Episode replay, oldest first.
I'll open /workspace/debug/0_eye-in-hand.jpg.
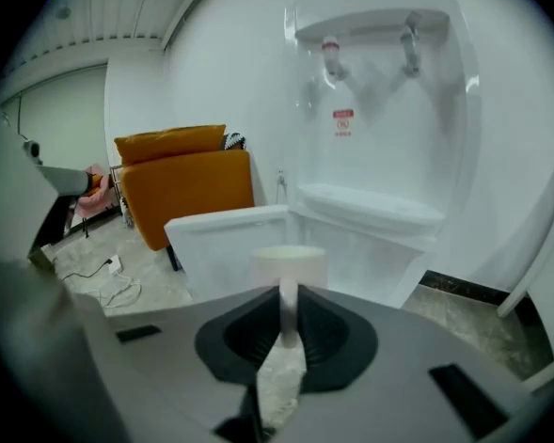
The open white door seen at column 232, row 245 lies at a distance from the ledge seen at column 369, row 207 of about 30.2 cm.
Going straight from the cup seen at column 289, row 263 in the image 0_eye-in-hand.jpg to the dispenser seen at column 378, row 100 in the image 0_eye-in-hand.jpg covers 25.4 cm.
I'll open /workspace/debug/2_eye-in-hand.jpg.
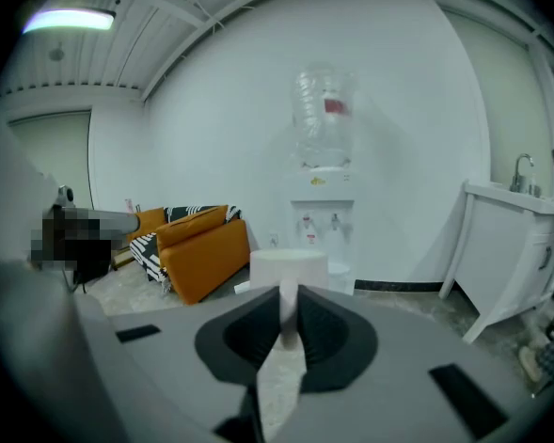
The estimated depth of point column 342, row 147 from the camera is 48.7 cm.
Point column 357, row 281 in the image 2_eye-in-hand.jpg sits 92.0 cm from the camera.
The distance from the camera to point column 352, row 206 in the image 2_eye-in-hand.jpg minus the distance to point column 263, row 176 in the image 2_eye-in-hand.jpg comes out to -55.6 cm.
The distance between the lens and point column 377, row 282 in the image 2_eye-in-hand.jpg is 84.7 cm.
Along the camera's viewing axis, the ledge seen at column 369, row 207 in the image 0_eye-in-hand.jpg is 16.6 cm out.
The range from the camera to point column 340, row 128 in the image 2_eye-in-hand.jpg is 45.3 cm.
